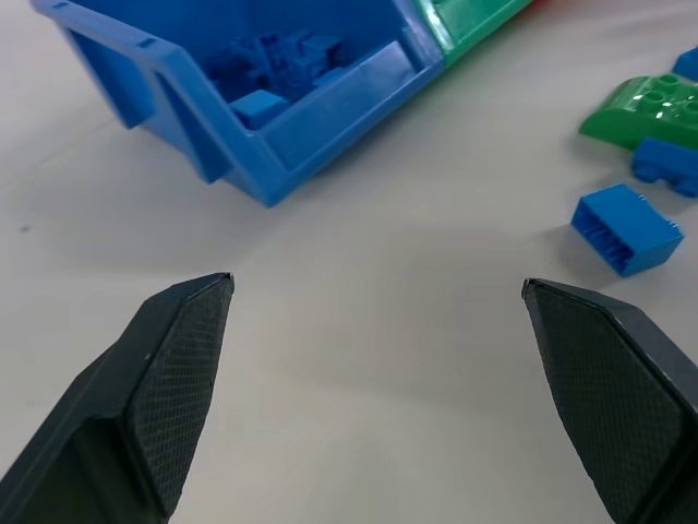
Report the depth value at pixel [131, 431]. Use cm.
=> Around 5.7 centimeters
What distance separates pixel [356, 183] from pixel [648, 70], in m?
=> Around 0.172 meters
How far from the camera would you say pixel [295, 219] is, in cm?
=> Around 20.1 centimeters
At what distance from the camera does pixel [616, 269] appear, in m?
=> Around 0.161 meters
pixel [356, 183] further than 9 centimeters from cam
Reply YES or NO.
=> YES
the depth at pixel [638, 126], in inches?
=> Around 7.7 inches
